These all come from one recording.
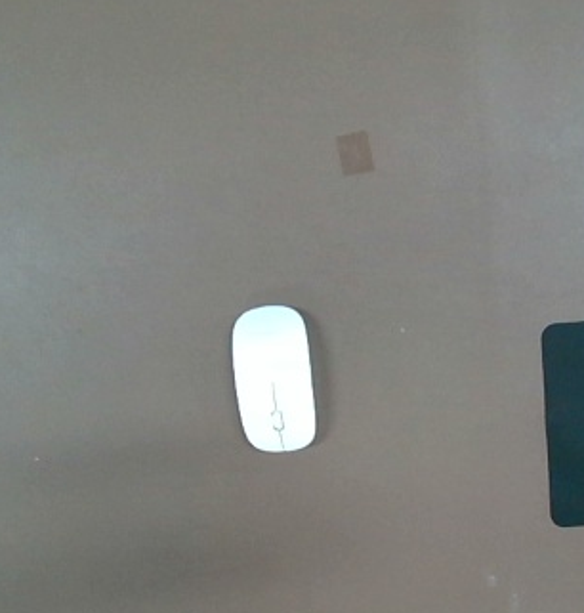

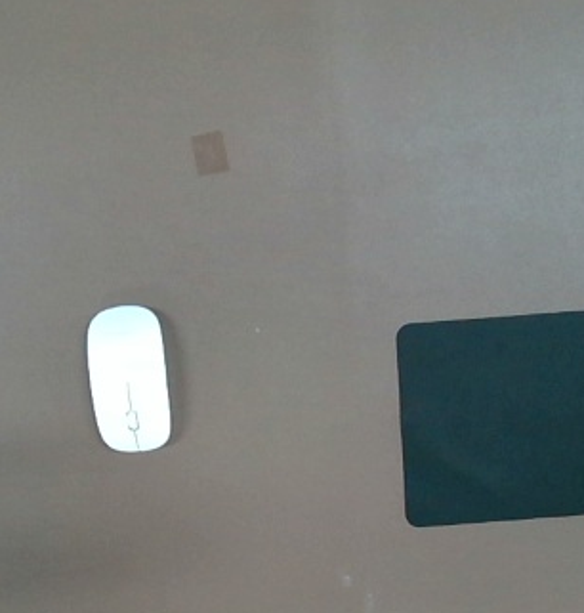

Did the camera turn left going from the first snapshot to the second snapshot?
No

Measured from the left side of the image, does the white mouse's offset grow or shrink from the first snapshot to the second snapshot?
Shrink

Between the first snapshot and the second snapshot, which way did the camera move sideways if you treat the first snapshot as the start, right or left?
Right

